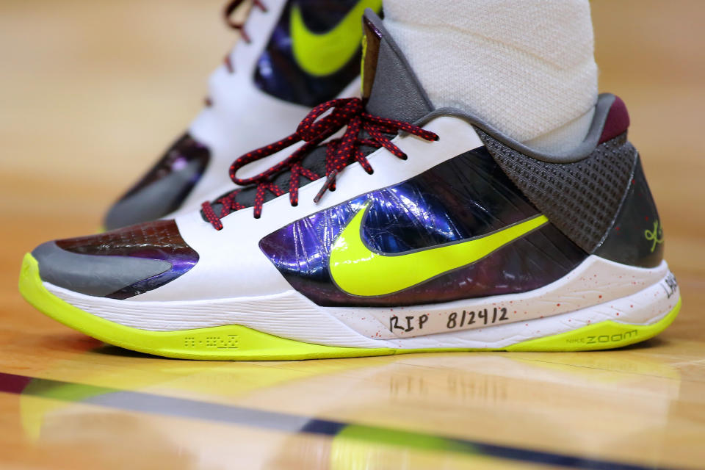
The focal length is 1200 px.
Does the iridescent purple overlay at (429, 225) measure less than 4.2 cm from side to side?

No.

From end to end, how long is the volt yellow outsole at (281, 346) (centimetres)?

About 30.4 cm.

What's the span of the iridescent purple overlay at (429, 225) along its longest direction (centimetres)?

About 15.6 cm.

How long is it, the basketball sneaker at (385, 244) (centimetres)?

About 31.1 cm.

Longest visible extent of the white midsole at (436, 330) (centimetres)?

About 30.4 cm.

